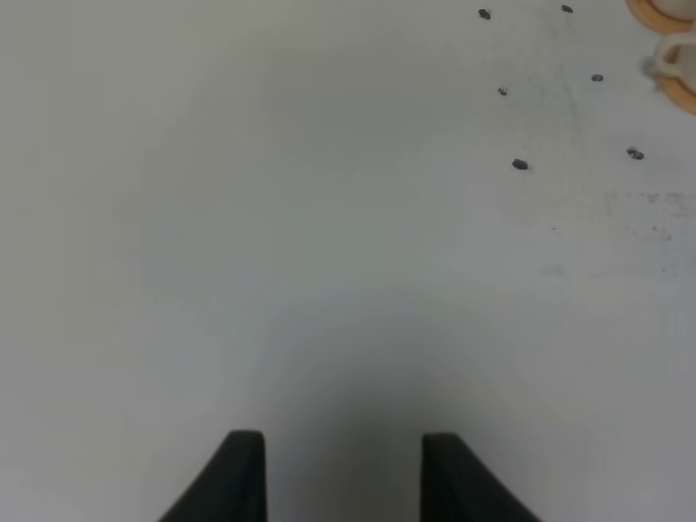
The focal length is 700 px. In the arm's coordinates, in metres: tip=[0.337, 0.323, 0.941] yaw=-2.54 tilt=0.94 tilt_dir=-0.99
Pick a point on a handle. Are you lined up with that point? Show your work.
Handle: at (676, 40)
Spot straight below the gripper: below the image
Gap right in the image ≈ 0.214 m
Gap up in the image ≈ 0.304 m
Image right, in the arm's axes = (cos(yaw), sin(yaw)) = (cos(-2.54), sin(-2.54)) = (-0.824, -0.566)
Image up, in the arm's axes = (-sin(yaw), cos(yaw)) = (0.566, -0.824)
Move = gap right × image right + gap up × image up = 0.214 × (-0.824, -0.566) + 0.304 × (0.566, -0.824) = (-0.004, -0.372) m
Target = tip + move = (0.337, 0.323) + (-0.004, -0.372) = (0.333, -0.049) m
Distance to move = √((-0.004)² + (-0.372)²) = 0.372 m
Lined up (within 0.02 m)? 0.372 ≥ 0.02, so no
